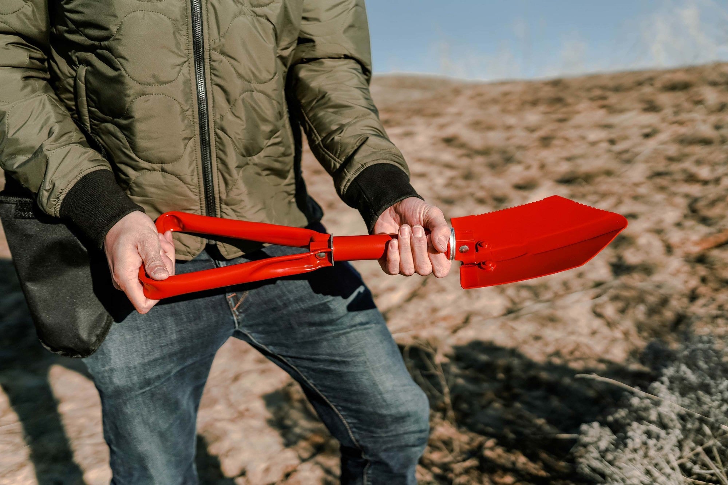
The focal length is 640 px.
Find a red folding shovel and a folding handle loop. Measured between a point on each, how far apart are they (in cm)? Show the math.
Red folding shovel: at (470, 246), depth ≈ 72.2 cm
Folding handle loop: at (242, 268), depth ≈ 69.1 cm
Offset across the image ≈ 25.2 cm
Depth offset = 72.2 - 69.1 = 3.1 cm
Total distance = √(offset across the image² + depth offset²) = √(25.2² + 3.1²) = 25.4 cm
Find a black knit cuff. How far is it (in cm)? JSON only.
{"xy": [96, 205], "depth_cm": 68.2}
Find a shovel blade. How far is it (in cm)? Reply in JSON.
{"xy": [530, 240], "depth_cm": 72.6}
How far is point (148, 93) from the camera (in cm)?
70.3
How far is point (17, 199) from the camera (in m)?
0.714
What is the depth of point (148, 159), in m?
0.724
